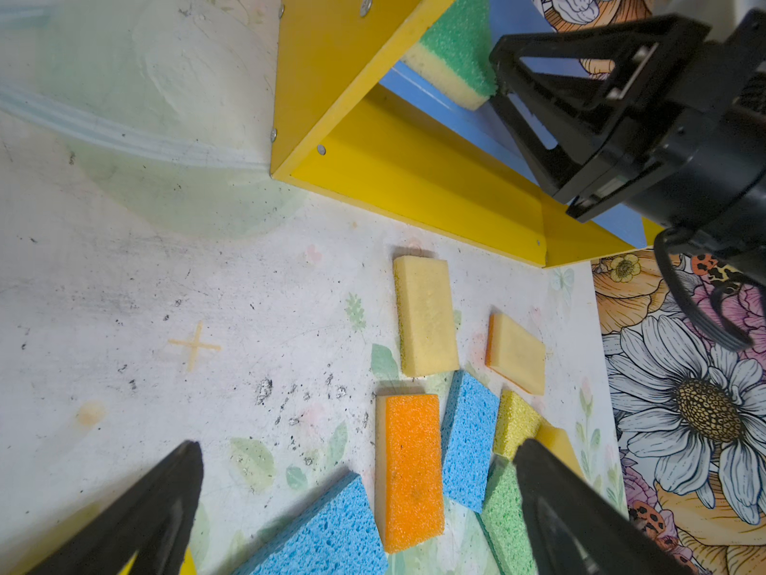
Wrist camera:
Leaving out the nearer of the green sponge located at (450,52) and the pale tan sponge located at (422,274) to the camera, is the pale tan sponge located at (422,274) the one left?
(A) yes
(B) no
(A)

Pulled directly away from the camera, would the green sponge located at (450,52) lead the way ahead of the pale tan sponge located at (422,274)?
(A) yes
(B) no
(B)

